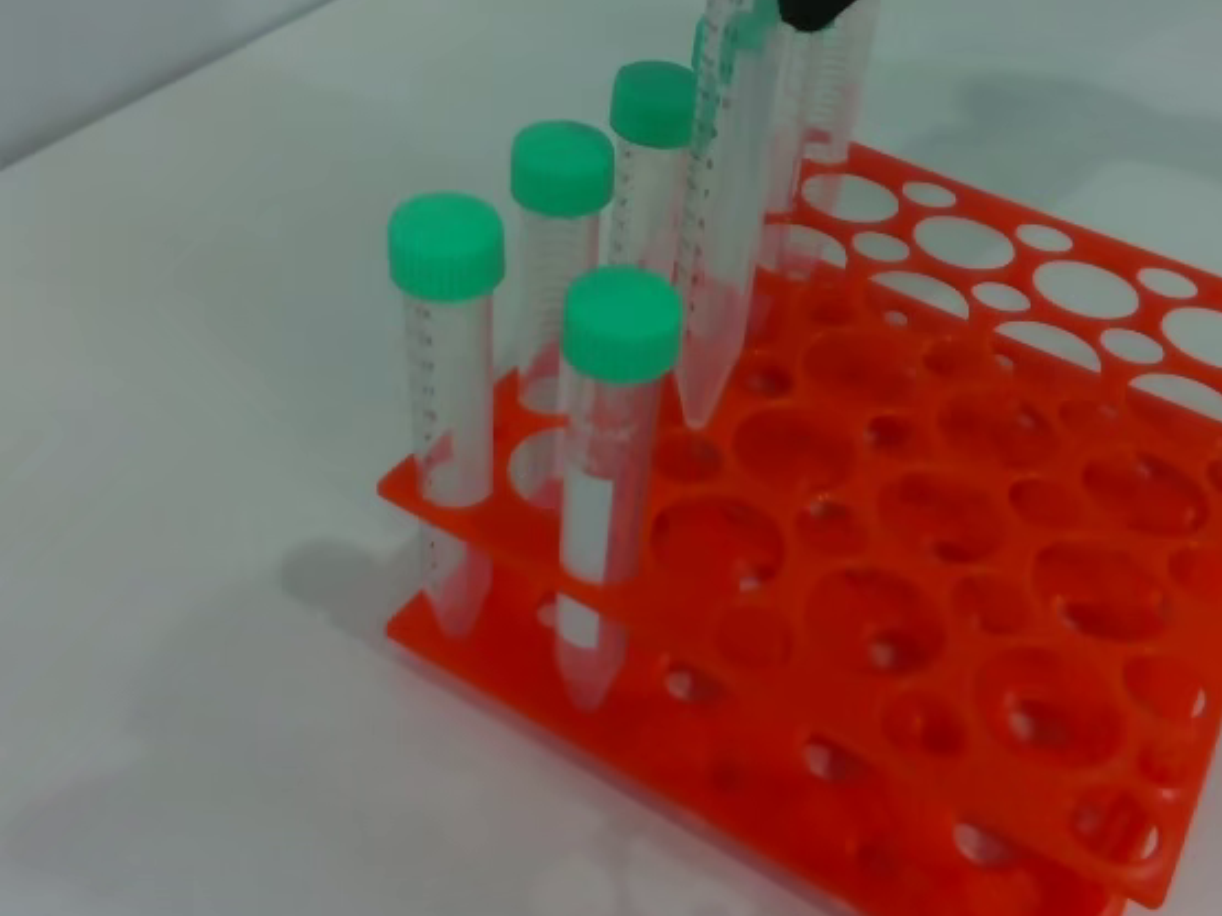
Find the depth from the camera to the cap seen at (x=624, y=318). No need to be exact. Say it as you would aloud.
twenty-two centimetres
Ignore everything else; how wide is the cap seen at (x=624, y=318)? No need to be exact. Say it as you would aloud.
two centimetres
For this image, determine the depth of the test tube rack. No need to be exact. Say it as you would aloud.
twenty-six centimetres
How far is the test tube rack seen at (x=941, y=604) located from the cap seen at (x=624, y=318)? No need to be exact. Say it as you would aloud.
nine centimetres
